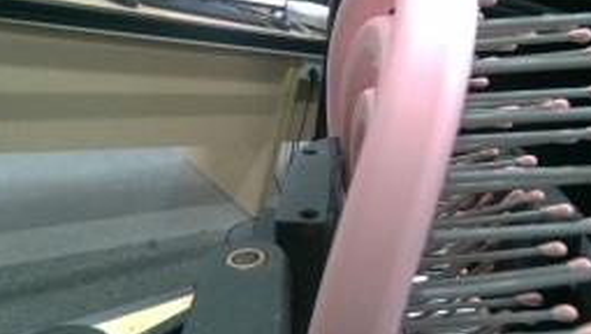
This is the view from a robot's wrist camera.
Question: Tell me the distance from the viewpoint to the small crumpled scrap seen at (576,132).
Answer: I can't find the small crumpled scrap in this picture.

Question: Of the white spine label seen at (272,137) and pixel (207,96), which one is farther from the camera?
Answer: I'd need a view that shows the white spine label, and this one doesn't.

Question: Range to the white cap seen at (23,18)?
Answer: I don't see the white cap anywhere in the frame.

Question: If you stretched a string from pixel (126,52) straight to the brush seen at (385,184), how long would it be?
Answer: The brush seen at (385,184) lies at a distance from pixel (126,52) of about 1.54m.

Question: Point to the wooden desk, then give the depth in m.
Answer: (73,70), 1.42m

